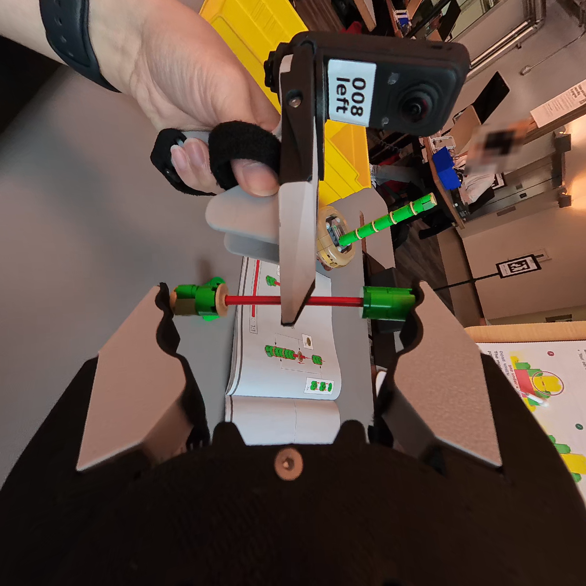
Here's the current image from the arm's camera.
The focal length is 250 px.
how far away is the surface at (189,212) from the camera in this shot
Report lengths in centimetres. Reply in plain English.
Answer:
Around 26.6 centimeters.
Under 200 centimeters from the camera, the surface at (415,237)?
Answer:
nope
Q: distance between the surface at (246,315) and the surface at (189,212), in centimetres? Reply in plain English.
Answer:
They're about 12.7 centimeters apart.
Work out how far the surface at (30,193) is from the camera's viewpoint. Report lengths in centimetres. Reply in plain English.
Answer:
Estimated at 17.8 centimeters.
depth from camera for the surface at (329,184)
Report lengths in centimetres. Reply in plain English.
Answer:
It's 41.0 centimeters away.
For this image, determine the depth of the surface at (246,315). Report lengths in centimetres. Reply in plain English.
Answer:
That's 28.1 centimeters.
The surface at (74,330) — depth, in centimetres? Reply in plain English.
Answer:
17.5 centimeters.
